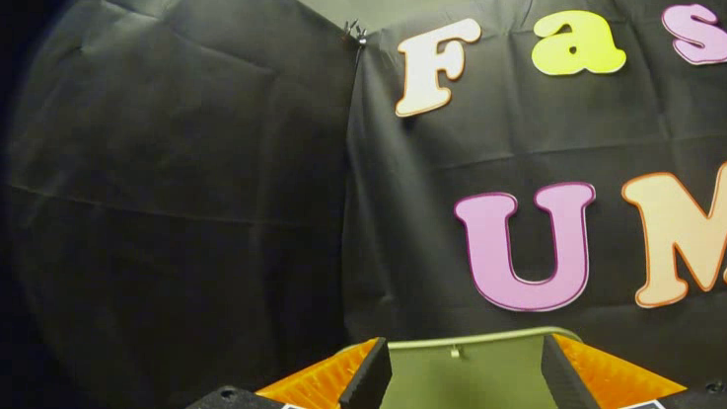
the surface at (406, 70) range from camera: 84 cm
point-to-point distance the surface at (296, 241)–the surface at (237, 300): 22 cm
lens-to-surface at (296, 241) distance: 71 cm
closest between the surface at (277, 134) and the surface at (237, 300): the surface at (237, 300)
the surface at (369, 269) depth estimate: 84 cm
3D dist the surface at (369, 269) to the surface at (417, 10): 98 cm
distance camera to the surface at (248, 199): 62 cm
